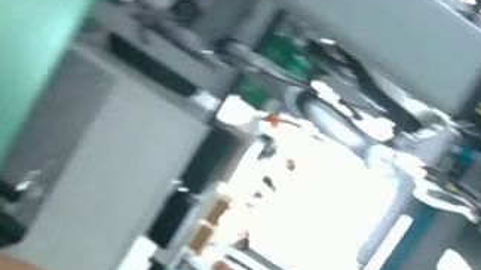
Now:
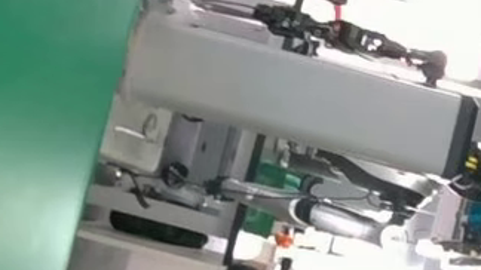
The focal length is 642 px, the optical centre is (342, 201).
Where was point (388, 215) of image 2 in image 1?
[382, 133]
